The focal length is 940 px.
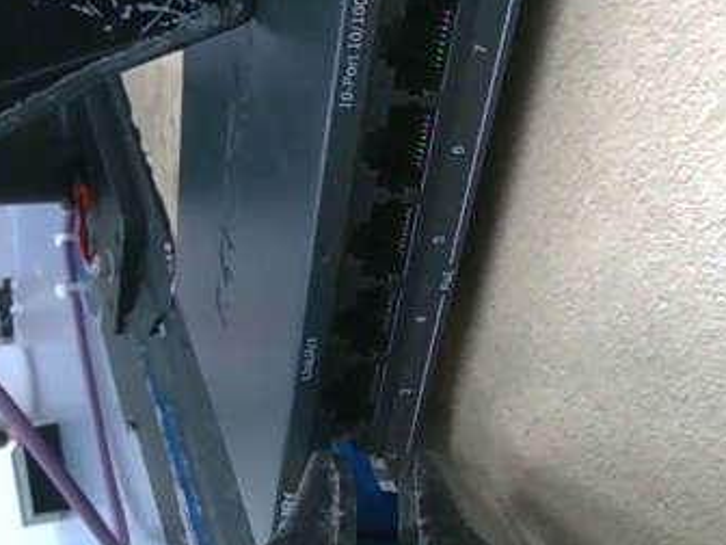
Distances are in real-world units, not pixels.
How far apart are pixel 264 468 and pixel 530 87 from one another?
0.083 metres

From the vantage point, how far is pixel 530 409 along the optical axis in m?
0.145

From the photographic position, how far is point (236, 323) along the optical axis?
0.589 ft

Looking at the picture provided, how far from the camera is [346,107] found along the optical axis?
12.8 cm

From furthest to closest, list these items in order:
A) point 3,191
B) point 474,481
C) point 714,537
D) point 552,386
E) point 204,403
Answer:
point 3,191
point 204,403
point 474,481
point 552,386
point 714,537

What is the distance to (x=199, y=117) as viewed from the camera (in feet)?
0.651

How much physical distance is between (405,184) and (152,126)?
249 millimetres

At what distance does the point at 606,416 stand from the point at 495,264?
0.034 metres

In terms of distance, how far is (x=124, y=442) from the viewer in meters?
0.452

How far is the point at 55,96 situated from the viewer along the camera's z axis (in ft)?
0.513

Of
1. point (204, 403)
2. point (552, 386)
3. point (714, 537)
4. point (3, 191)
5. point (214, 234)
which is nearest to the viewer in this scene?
point (714, 537)

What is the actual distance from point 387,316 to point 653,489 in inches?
1.96

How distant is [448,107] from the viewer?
13.1 cm

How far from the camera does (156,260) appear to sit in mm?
369

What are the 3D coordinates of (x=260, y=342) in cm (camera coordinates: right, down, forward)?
(-1.8, 1.3, 16.6)

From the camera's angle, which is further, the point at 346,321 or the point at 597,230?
the point at 346,321

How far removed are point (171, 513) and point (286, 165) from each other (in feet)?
0.845

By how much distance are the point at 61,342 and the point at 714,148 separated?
55.8 centimetres

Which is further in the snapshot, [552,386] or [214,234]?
[214,234]

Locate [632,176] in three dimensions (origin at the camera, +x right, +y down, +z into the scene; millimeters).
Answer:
(34, -12, 120)

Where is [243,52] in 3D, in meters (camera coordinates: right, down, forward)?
(-0.021, -0.037, 0.167)

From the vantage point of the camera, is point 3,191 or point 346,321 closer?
point 346,321

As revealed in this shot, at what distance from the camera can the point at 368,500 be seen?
0.116 metres
